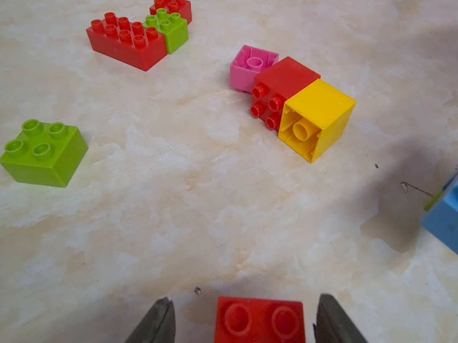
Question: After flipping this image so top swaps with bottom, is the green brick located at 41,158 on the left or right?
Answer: Left

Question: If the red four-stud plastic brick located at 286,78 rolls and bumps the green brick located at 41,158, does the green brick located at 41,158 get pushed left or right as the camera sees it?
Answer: Left

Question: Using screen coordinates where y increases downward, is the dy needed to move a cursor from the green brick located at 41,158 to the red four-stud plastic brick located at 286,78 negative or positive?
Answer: Negative

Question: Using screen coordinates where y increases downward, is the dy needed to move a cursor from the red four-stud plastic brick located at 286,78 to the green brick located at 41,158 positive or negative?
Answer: Positive

